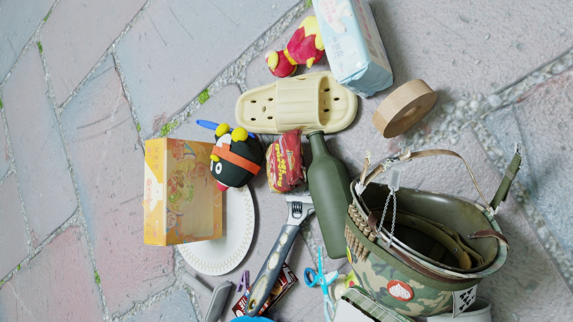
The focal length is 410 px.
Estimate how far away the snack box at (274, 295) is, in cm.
76.6
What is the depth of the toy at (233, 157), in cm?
76.8
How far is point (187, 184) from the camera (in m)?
0.759
